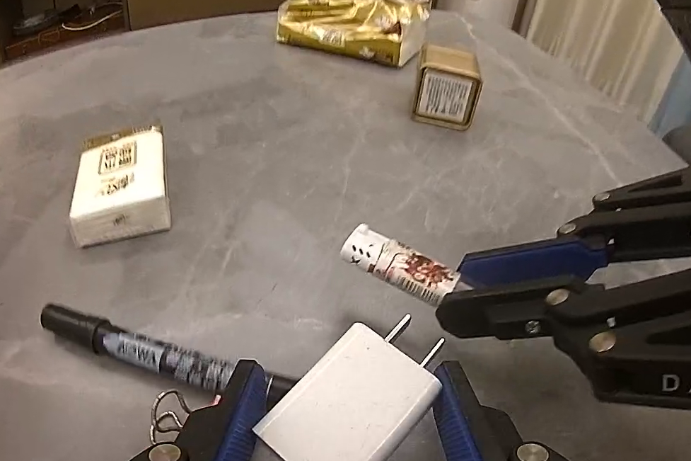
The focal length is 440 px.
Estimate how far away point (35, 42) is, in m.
1.054
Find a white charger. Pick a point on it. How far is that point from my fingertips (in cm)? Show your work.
Where the fingertips would meet: at (346, 371), depth ~ 13.1 cm
White charger: at (361, 399), depth ~ 10.4 cm
Ahead = object depth - fingertip depth = 10.4 - 13.1 = -2.7 cm
Right of the fingertips ~ 0.4 cm
Down from the fingertips ~ 0.0 cm
Total distance = sqrt(ahead**2 + right**2 + down**2) = sqrt((-2.7)**2 + 0.4**2 + 0.0**2) = 2.7 cm
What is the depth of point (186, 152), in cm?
26.2
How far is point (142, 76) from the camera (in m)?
0.339
